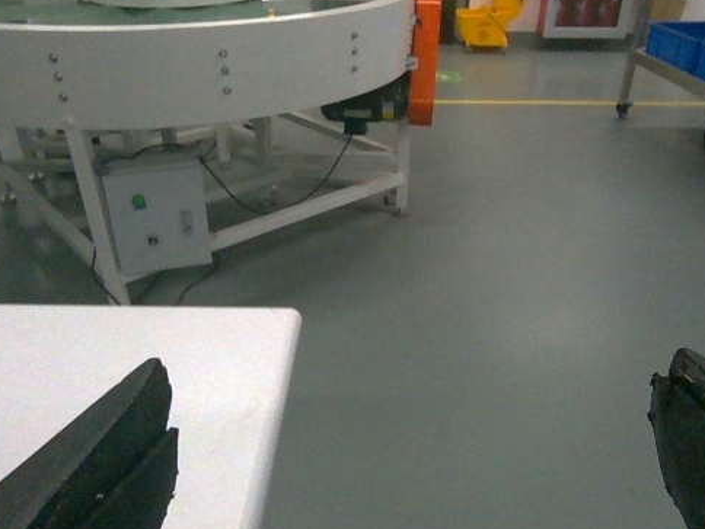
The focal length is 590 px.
So is pixel x=69, y=363 further from the camera than 80 cm, would you say? Answer: no
Less than 100 cm from the camera: is that where pixel x=64, y=373 is? Answer: yes
Please tell me the depth of pixel x=130, y=263 as seen from the camera. Answer: 162.8 cm
distance from camera to pixel x=359, y=38? Answer: 158.2 cm
